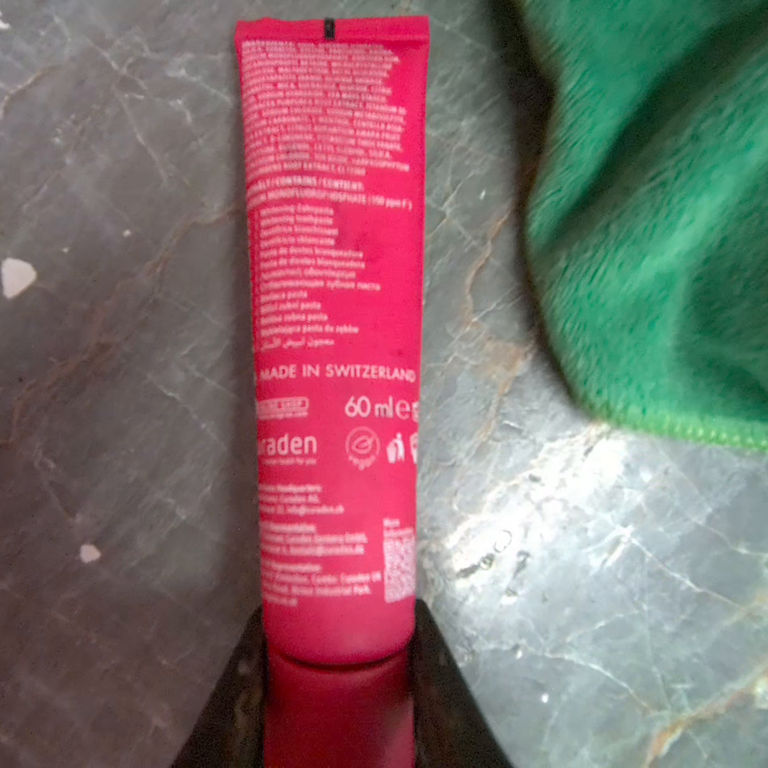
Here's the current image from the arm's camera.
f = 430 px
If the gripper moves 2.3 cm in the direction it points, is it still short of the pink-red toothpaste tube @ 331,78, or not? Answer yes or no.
yes
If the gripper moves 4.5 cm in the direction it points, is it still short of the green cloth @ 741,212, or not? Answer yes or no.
no
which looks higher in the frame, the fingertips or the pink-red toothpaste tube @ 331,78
the pink-red toothpaste tube @ 331,78
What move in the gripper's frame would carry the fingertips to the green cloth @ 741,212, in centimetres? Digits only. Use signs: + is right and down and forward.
[8.0, -7.8, 2.8]
